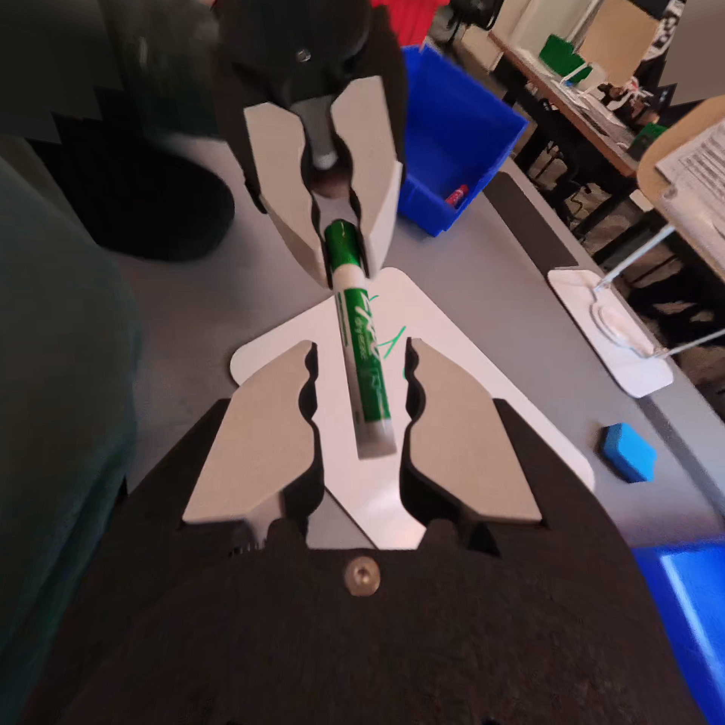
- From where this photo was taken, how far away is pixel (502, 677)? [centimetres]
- Around 4.0 cm
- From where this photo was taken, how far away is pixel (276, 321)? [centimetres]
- Around 27.0 cm
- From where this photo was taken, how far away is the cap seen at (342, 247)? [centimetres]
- Around 15.2 cm
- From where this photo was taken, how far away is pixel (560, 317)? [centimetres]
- Around 45.3 cm
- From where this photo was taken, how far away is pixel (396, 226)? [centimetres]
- Around 40.7 cm
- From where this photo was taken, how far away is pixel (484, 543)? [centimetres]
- Around 6.1 cm
